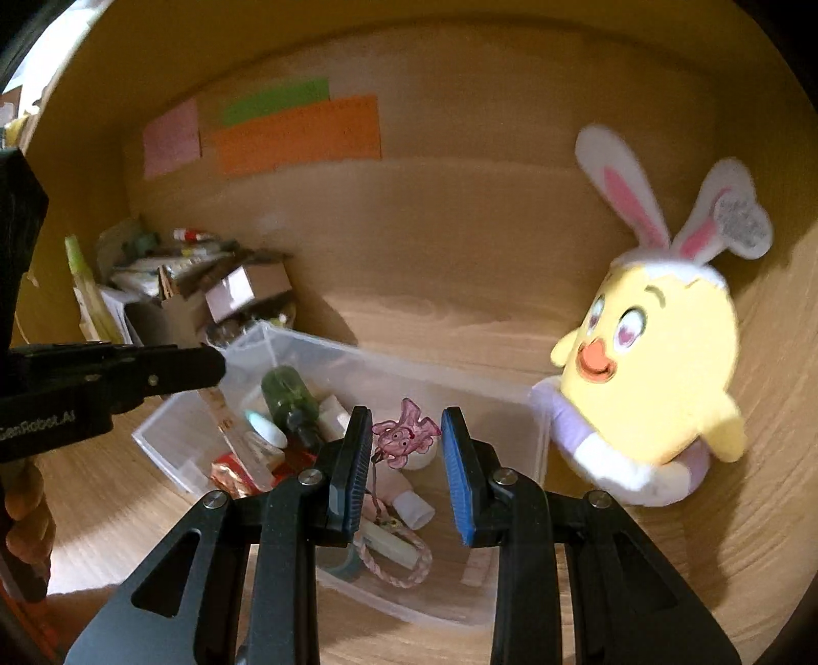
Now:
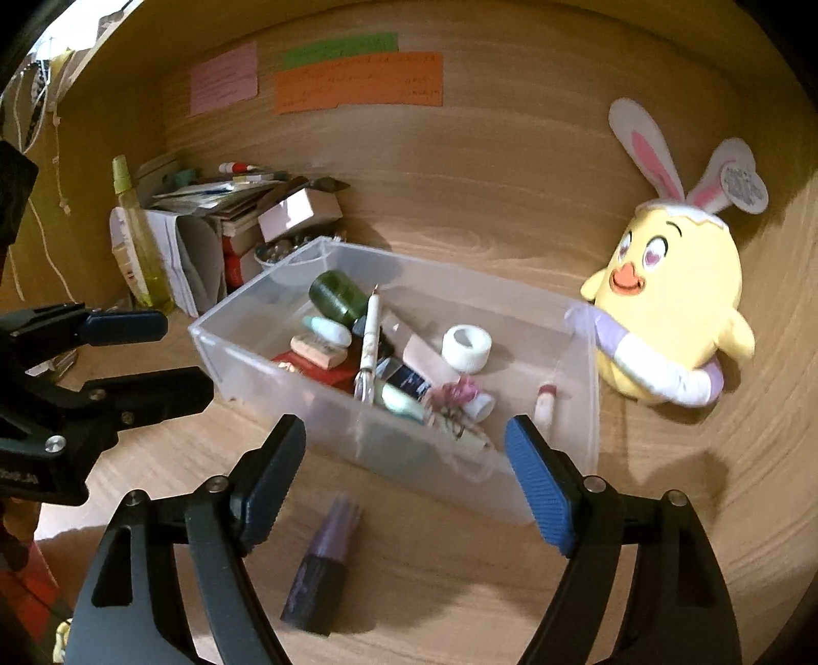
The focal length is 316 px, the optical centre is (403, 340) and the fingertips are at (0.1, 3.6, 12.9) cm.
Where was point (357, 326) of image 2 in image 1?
[293, 422]
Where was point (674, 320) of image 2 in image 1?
[649, 414]
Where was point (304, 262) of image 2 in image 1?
[250, 346]
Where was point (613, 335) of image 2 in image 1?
[573, 436]
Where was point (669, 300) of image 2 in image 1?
[644, 387]
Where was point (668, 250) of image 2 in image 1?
[646, 325]
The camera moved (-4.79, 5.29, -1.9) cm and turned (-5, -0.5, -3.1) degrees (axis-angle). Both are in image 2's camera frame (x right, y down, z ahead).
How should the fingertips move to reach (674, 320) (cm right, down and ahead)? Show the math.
In image 1: (649, 414)
Lens distortion: too large to triangulate
Estimated depth ≈ 16.3 cm
Right of the camera ≈ 19.3 cm
Down from the camera ≈ -1.4 cm
Offset = (right, down, depth) − fingertips = (19.3, -1.4, 16.3) − (0.1, 3.6, 12.9) = (19.2, -5.0, 3.4) cm
Between the fingers? no
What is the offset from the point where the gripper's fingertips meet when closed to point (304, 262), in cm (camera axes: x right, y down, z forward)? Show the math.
In image 1: (250, 346)
Lens distortion: too large to triangulate
Estimated depth ≈ 28.1 cm
Right of the camera ≈ -9.3 cm
Down from the camera ≈ -7.3 cm
Offset = (right, down, depth) − fingertips = (-9.3, -7.3, 28.1) − (0.1, 3.6, 12.9) = (-9.4, -10.9, 15.2) cm
Between the fingers? no
